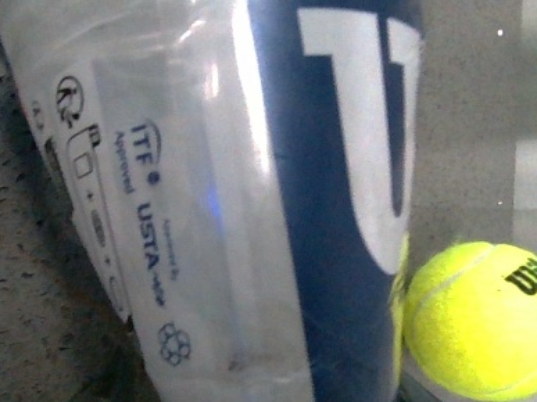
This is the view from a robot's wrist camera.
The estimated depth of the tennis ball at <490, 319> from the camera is 0.205 m.
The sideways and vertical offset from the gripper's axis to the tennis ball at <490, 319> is 0.102 m to the right and 0.057 m down.
